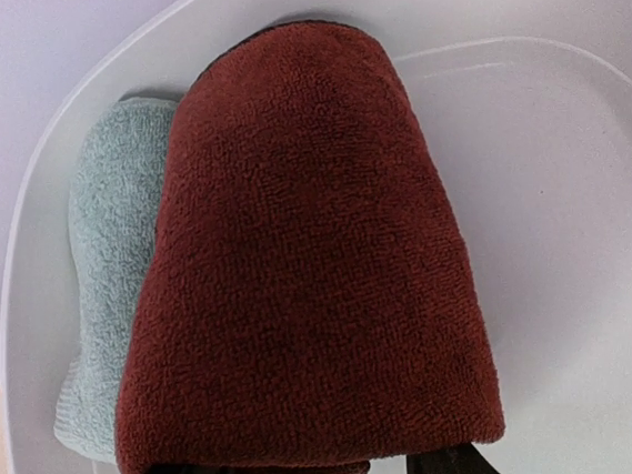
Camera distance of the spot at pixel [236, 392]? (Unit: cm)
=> It's 6.7 centimetres away.
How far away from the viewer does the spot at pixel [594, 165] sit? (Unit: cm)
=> Estimated at 11.7 centimetres.
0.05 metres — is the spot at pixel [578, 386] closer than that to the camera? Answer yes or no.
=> No
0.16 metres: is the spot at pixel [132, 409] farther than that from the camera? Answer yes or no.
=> No
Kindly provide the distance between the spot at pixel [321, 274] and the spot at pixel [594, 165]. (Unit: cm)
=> Best guess: 11.8 centimetres.
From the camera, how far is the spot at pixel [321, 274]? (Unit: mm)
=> It's about 78 millimetres away.
